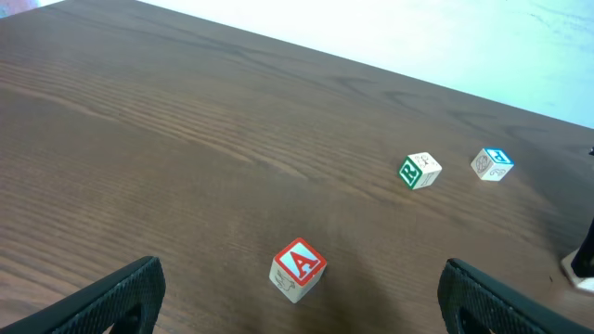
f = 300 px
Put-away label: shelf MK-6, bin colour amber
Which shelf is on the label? Shelf MK-6
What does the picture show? Small white blocks with coloured tops sit on a dark wood-grain surface, with two black gripper fingers at the bottom edge.
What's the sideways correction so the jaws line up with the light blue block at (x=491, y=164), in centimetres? right 23.5 cm
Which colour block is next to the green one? Blue
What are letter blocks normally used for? They are used for play and for learning letters.
